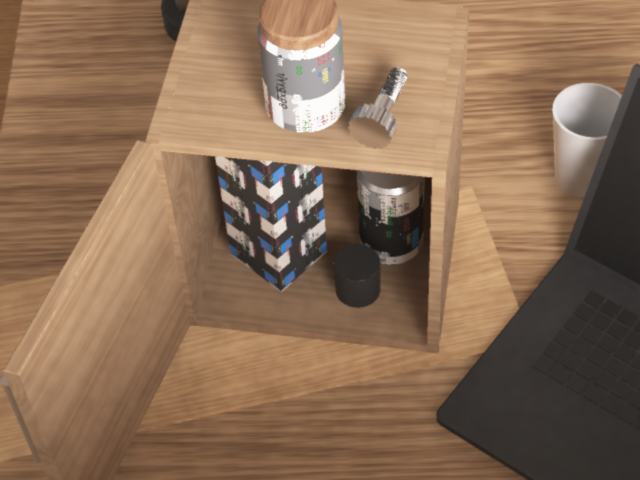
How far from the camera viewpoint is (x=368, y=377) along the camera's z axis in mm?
1386

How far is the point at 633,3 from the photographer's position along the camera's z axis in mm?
1686

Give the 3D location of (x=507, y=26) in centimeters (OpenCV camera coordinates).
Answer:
(22.2, -25.2, 167.2)

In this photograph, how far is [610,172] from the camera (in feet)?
4.560

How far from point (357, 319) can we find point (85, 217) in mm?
328

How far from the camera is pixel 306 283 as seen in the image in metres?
1.443

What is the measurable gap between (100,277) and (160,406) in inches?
9.57

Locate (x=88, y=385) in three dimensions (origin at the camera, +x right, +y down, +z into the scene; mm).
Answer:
(-198, 124, 1210)

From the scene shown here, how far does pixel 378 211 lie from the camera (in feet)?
4.531

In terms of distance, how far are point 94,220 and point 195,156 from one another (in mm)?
212

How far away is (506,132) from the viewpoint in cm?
157.2

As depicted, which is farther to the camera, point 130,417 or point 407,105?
point 130,417

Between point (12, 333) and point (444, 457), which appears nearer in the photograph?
point (444, 457)

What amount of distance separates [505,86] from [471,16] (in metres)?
0.119

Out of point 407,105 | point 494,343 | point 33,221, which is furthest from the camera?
point 33,221

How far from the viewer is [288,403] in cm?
137.5

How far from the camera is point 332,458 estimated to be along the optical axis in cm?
133.7
